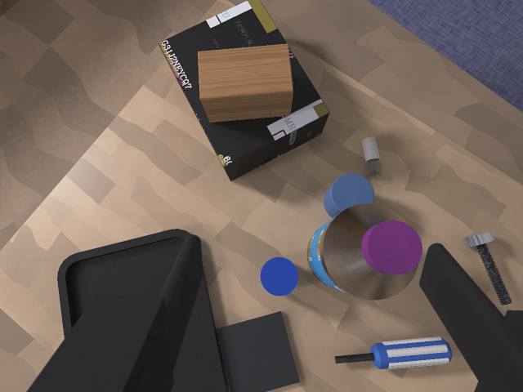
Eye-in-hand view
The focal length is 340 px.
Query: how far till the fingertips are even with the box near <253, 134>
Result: 0.203 metres ahead.
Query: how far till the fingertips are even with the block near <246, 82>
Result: 0.181 metres ahead.
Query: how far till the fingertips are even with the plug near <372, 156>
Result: 0.234 metres ahead.
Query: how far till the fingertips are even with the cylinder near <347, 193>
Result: 0.184 metres ahead.
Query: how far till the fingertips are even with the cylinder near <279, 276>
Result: 0.139 metres ahead.
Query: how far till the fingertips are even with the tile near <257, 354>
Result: 0.130 metres ahead.
